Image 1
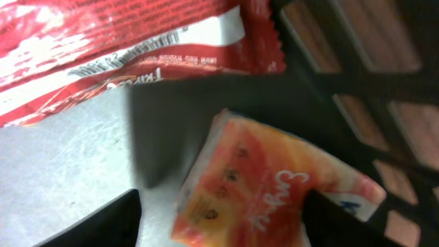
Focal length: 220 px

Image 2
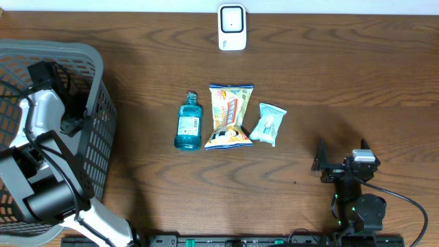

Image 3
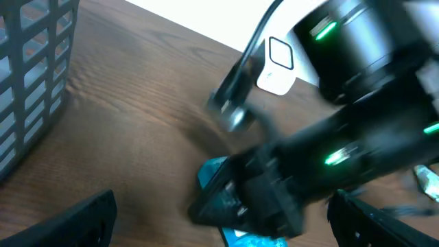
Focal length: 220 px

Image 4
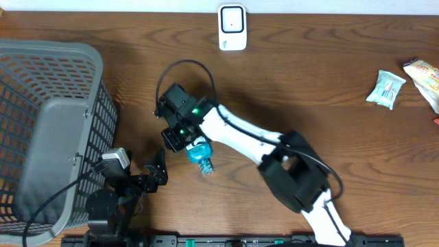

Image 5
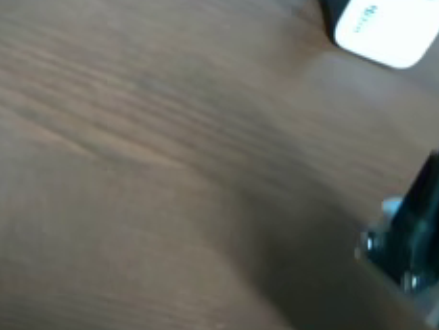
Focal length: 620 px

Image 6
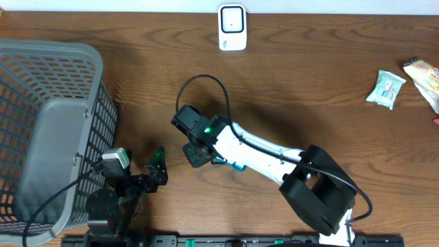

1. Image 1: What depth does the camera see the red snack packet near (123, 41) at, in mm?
67
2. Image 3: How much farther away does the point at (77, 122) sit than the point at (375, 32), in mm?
140
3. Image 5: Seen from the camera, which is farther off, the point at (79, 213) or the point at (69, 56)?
point at (69, 56)
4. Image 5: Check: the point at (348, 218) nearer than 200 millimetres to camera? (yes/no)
No.
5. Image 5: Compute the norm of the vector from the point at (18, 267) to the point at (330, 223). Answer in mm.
186
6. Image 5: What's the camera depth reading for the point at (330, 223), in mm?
375
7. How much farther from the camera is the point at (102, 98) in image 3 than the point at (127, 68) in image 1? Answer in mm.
230
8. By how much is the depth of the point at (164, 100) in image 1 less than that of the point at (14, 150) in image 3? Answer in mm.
95
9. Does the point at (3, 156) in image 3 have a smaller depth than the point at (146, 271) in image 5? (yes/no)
Yes.
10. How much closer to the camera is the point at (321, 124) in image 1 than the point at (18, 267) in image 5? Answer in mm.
172
